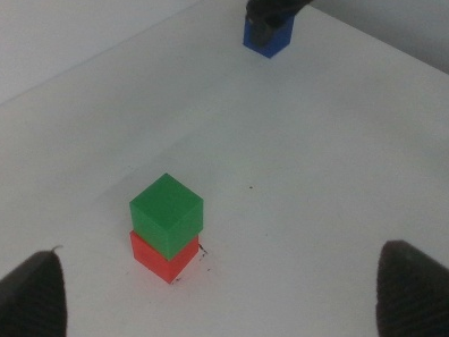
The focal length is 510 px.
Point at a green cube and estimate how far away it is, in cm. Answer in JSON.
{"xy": [167, 208], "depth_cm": 46.9}
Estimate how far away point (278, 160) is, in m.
0.63
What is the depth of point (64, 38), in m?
0.72
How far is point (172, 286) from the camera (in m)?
0.53
